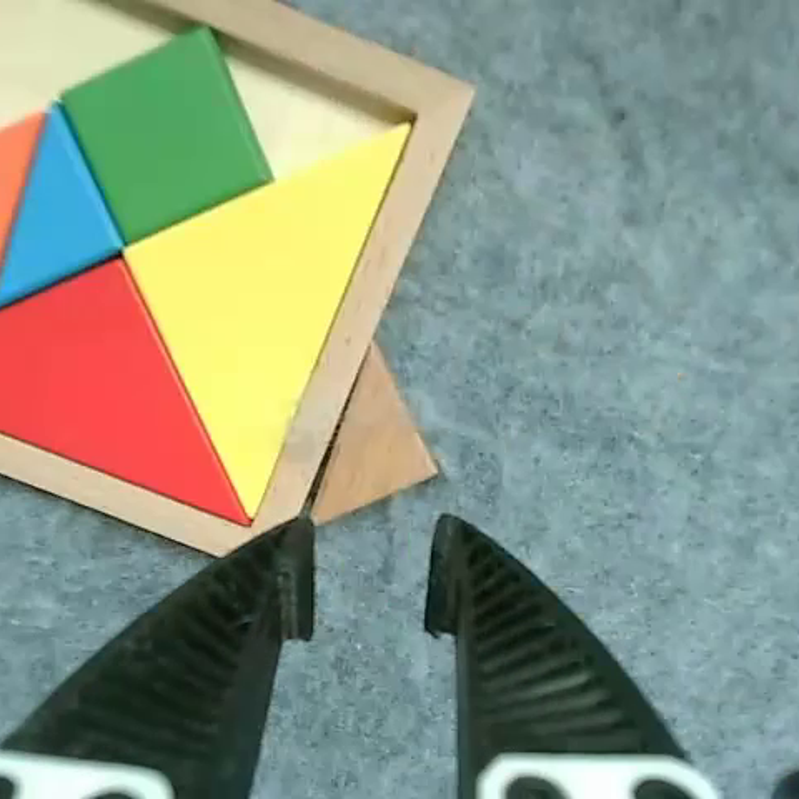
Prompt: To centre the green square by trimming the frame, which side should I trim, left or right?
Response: right

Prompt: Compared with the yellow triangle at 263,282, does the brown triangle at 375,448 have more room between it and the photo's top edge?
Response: yes

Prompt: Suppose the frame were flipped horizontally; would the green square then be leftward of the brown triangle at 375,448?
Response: no

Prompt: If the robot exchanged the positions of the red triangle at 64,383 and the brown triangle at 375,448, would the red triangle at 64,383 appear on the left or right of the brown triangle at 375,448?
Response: right

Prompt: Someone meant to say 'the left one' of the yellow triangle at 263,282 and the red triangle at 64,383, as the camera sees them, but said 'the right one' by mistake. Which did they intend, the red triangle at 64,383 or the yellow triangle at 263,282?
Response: the red triangle

